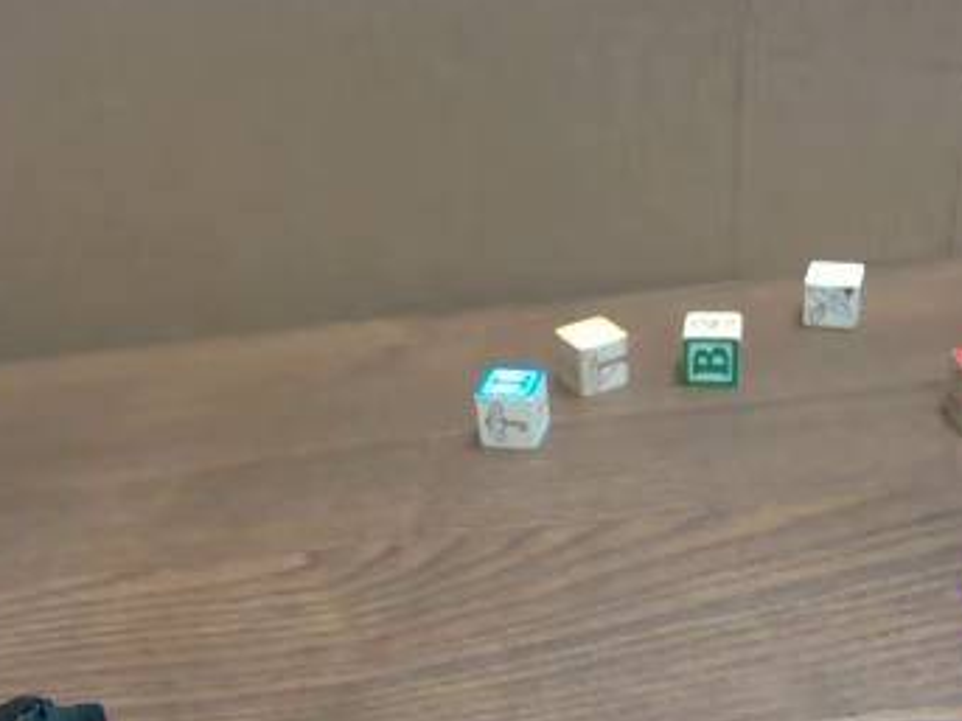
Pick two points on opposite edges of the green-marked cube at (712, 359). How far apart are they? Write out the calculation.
Real span ≈ 4.0 cm
Opposite edges: (712, 312), (712, 385)
Span in pixels = 385 - 312 = 73 px
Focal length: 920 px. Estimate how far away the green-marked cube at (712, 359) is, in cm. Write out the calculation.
Distance from the camera = focal length × real span / span in pixels = 920 × 4.0 / 73 = 50.4 cm
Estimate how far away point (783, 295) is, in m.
0.59
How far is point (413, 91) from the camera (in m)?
0.57
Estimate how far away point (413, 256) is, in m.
0.63
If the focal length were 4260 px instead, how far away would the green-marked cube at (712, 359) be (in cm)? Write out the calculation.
Distance from the camera = focal length × real span / span in pixels = 4260 × 4.0 / 73 = 233.4 cm
